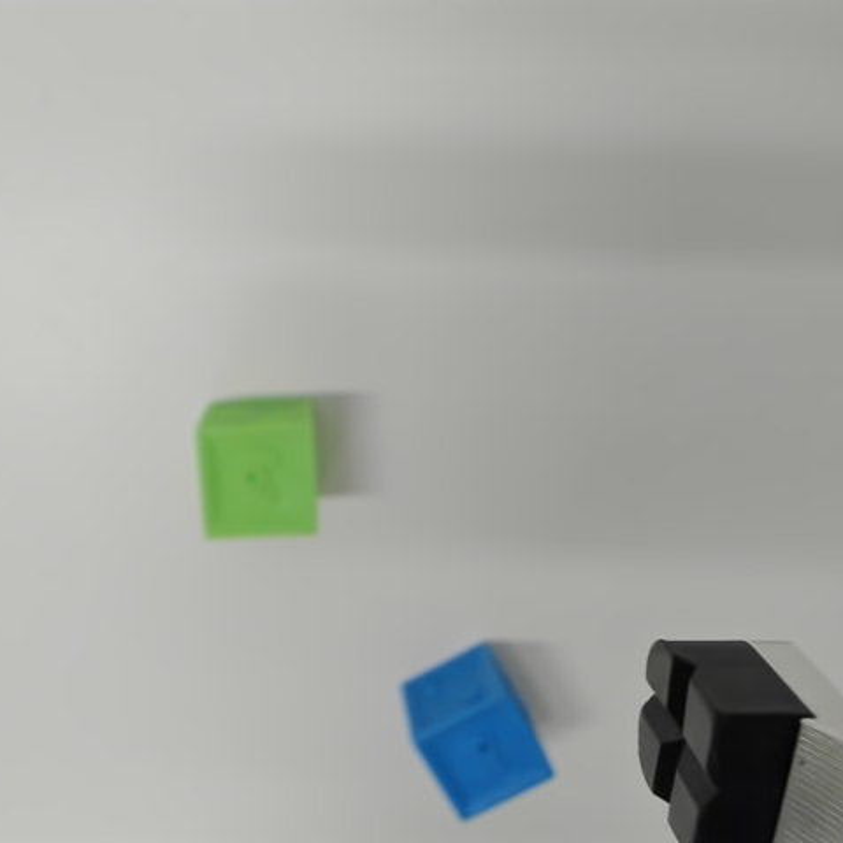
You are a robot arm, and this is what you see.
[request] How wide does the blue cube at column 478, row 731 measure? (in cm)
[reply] 5.6 centimetres
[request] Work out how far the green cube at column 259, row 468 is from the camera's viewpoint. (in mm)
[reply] 413 millimetres
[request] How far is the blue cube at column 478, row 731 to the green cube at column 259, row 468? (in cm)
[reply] 17.2 centimetres
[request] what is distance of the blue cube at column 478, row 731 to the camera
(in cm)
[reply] 44.1 centimetres
